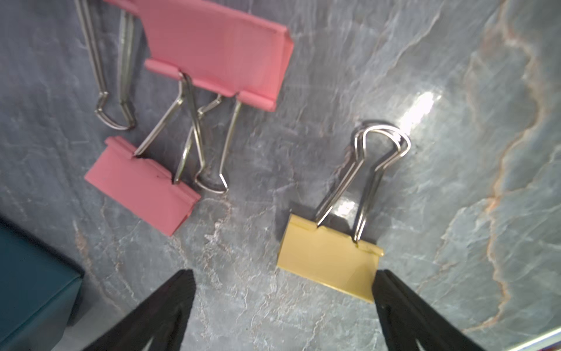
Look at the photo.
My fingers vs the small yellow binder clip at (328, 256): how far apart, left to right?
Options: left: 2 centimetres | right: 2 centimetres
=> right: 2 centimetres
